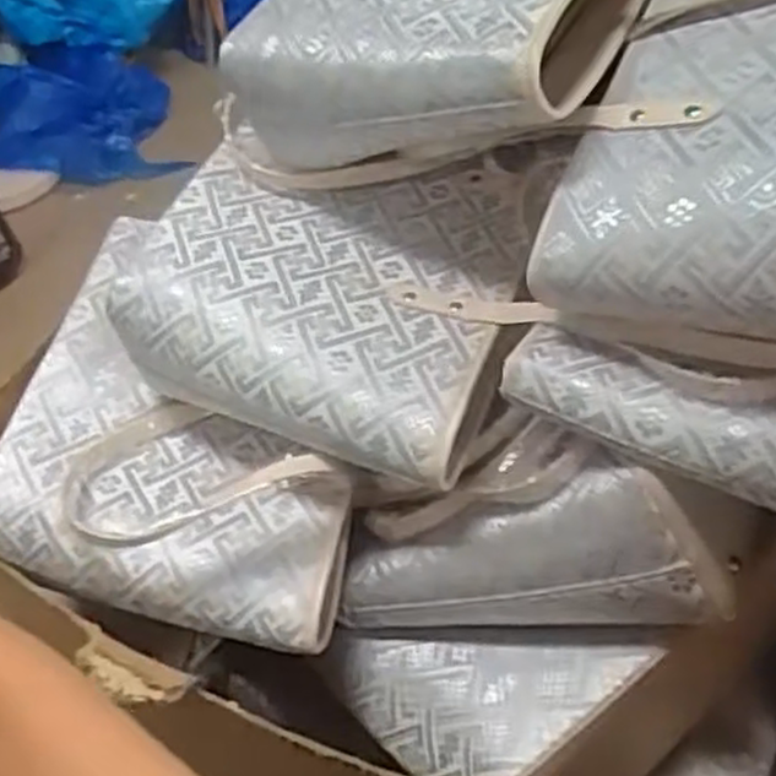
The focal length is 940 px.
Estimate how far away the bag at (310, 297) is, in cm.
70.3
